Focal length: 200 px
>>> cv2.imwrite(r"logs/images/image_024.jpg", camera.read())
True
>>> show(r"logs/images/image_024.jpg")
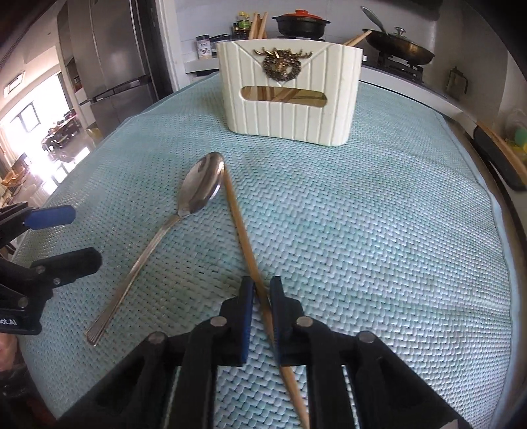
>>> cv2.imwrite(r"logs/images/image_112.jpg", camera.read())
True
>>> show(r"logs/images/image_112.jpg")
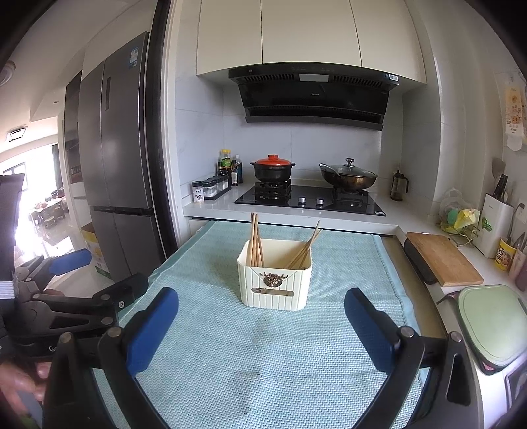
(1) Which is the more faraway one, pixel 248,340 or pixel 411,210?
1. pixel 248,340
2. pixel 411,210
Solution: 2
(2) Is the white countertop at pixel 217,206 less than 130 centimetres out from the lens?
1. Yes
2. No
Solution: 1
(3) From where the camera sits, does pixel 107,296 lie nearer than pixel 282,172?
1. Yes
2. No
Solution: 1
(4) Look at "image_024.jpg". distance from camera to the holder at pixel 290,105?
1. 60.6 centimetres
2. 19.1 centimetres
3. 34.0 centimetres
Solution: 2
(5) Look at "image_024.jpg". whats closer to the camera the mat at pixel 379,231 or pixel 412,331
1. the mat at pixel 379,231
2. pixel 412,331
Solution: 2
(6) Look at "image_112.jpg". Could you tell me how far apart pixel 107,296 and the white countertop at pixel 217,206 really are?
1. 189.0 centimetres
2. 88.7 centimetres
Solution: 2
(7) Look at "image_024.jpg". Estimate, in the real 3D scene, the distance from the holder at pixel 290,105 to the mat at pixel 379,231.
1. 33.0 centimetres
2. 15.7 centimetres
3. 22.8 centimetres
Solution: 2
